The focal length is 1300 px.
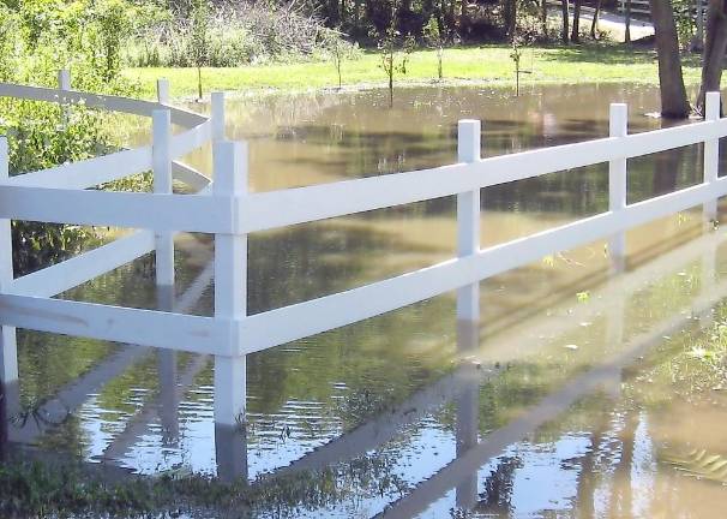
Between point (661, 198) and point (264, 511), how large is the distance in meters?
7.31

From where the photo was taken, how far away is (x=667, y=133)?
11852mm

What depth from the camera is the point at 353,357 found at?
8102 millimetres

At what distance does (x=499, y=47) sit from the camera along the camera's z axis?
45812 mm

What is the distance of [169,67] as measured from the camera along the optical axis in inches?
1390

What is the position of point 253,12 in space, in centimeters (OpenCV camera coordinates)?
(-338, -759, 3997)

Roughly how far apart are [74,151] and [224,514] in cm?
703

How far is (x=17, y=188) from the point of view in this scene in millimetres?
6941

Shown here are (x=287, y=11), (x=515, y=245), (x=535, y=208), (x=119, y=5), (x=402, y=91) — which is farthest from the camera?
(x=287, y=11)

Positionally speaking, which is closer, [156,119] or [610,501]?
[610,501]

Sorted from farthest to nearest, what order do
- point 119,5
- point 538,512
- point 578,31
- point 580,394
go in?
point 578,31
point 119,5
point 580,394
point 538,512

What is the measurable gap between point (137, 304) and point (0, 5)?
31.6 ft

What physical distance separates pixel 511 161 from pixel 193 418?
3.31 m

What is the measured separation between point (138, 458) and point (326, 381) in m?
1.61

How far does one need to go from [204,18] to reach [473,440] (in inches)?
1204

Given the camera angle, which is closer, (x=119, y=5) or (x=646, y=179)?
(x=646, y=179)

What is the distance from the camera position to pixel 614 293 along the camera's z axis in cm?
982

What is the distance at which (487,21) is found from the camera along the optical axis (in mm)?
50031

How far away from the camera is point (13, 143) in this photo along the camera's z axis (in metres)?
11.1

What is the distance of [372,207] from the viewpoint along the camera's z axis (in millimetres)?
7410

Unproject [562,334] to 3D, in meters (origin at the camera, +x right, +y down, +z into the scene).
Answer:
(1.33, 0.50, 8.72)

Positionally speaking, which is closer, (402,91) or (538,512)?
(538,512)

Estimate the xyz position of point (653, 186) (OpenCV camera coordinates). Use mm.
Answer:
(3400, -852, 15242)
